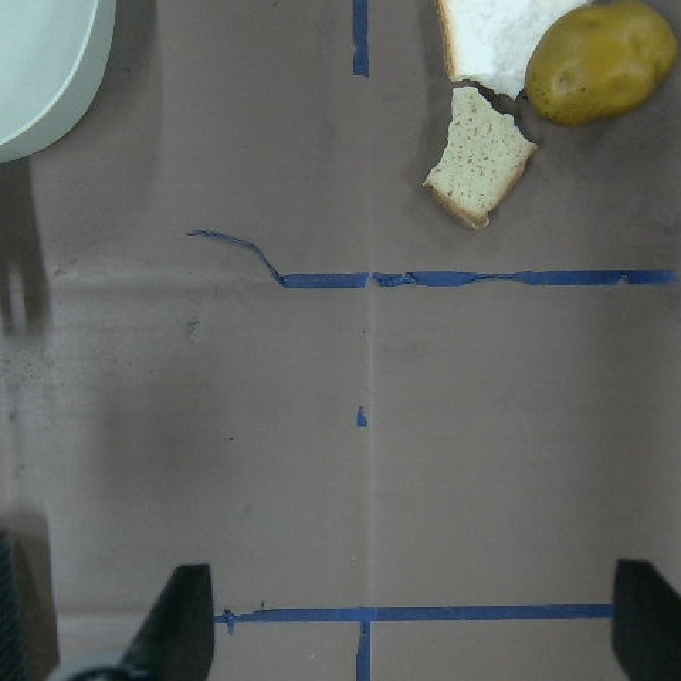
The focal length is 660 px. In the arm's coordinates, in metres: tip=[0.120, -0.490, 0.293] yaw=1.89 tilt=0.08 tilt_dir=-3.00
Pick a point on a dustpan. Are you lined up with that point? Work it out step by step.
Dustpan: at (4, 74)
Spot straight below the gripper: (375, 408)
Offset right in the image ≈ -0.240 m
Offset up in the image ≈ 0.228 m
Image right, in the arm's axes = (cos(yaw), sin(yaw)) = (cos(1.89), sin(1.89)) = (-0.314, 0.949)
Image up, in the arm's axes = (-sin(yaw), cos(yaw)) = (-0.949, -0.314)
Move = offset right · image right + offset up · image up = -0.240 · (-0.314, 0.949) + 0.228 · (-0.949, -0.314) = (-0.141, -0.299) m
Target = tip + move = (0.120, -0.490) + (-0.141, -0.299) = (-0.021, -0.789) m
Length of the move = √((-0.141)² + (-0.299)²) = 0.331 m
Lined up (within 0.02 m)? 0.331 ≥ 0.02, so no
